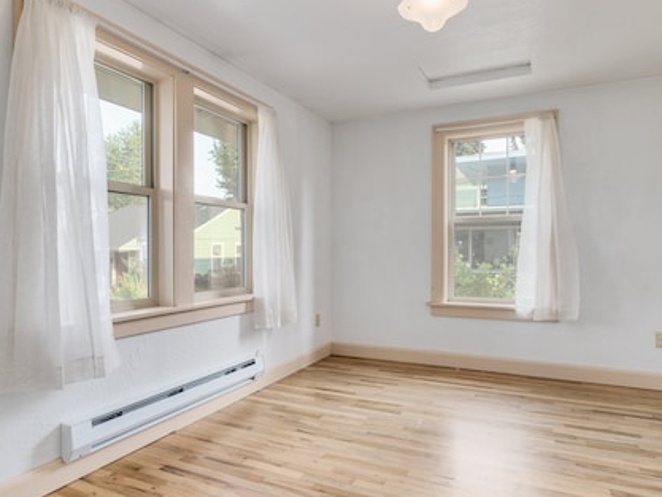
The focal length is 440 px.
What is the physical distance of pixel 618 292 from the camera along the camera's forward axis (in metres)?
3.54

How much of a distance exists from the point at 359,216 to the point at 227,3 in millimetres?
2489

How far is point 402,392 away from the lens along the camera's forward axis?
10.9 feet

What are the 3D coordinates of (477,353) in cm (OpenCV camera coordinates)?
(126, 91, 395)

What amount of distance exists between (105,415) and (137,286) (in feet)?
2.29

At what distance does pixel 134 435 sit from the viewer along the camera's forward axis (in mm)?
2307

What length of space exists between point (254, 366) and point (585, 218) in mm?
2838

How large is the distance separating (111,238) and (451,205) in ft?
9.61

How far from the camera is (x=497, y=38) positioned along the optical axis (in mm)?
2787

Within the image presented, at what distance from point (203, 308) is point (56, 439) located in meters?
1.07

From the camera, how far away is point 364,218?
14.4 feet

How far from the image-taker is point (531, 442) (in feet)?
8.19

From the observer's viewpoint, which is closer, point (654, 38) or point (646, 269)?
point (654, 38)

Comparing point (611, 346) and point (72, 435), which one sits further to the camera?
point (611, 346)

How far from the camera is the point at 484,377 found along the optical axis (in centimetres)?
374

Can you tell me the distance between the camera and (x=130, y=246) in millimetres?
2459

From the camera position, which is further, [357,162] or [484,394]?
[357,162]

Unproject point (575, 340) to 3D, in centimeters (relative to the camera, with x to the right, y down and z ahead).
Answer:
(194, 73, 365)

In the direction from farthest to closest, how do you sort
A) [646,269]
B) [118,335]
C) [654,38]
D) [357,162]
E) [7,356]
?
1. [357,162]
2. [646,269]
3. [654,38]
4. [118,335]
5. [7,356]

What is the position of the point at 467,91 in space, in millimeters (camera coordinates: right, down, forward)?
(1115, -1299, 3628)

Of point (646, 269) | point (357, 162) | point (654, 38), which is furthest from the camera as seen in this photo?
point (357, 162)

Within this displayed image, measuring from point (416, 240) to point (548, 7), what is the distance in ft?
7.18

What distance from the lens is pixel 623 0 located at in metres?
2.37
